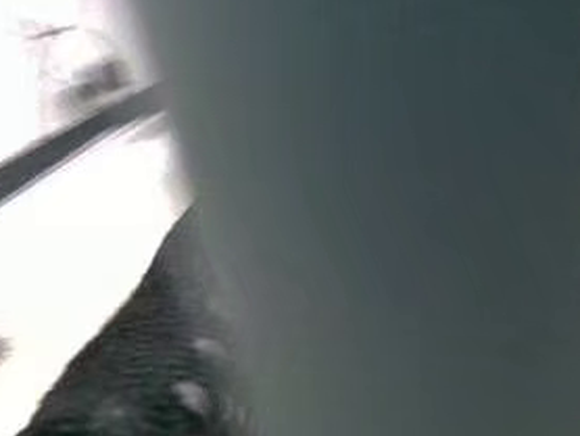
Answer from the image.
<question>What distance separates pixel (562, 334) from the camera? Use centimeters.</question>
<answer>It's about 5.3 centimeters away.</answer>
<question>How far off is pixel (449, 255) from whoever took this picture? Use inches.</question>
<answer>It's roughly 2.1 inches from the lens.</answer>
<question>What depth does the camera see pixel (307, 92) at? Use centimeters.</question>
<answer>Looks like 5.2 centimeters.</answer>
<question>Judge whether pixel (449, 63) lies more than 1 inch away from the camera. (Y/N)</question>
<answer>Y.</answer>
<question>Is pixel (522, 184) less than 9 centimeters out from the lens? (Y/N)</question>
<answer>Y.</answer>
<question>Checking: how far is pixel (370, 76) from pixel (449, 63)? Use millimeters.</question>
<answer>That's roughly 5 millimeters.</answer>
